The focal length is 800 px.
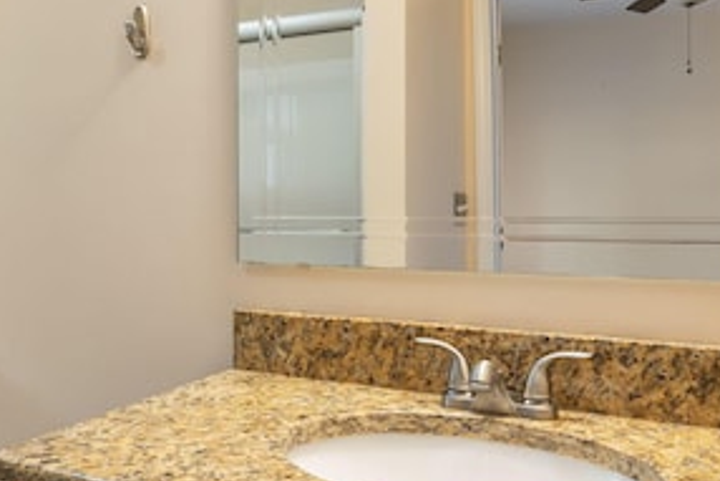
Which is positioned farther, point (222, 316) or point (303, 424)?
point (222, 316)

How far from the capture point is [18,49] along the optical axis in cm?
156

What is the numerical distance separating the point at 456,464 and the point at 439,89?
22.2 inches

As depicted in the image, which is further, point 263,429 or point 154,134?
point 154,134

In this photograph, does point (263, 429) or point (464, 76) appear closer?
point (263, 429)

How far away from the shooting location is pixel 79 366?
5.03ft

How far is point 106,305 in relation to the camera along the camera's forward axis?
59.4 inches

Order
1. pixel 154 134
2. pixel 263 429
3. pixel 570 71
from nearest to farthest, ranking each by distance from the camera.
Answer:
pixel 263 429
pixel 570 71
pixel 154 134

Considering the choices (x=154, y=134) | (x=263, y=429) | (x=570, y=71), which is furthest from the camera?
(x=154, y=134)

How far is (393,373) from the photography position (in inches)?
50.5

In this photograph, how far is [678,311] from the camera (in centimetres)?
119

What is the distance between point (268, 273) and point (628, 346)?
569mm

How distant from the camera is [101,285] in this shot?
1.51 metres

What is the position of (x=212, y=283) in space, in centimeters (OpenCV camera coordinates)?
(-27, 8, 143)

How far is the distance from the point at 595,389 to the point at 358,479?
35 centimetres

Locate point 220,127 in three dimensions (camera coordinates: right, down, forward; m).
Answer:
(-0.25, -0.20, 1.41)

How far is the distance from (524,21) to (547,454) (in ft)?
2.02

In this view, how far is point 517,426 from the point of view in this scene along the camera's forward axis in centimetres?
111

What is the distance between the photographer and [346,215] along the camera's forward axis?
1358 millimetres

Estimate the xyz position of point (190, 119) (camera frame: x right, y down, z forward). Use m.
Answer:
(-0.32, -0.22, 1.43)

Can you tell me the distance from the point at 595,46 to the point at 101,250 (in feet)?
3.07

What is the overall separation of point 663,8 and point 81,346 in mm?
1152

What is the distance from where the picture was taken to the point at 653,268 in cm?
119
